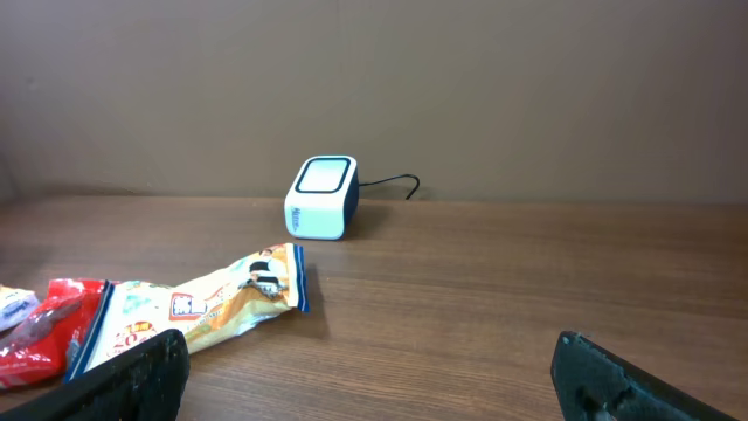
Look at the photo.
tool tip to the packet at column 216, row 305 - 305 mm.
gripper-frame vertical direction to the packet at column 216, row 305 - Down.
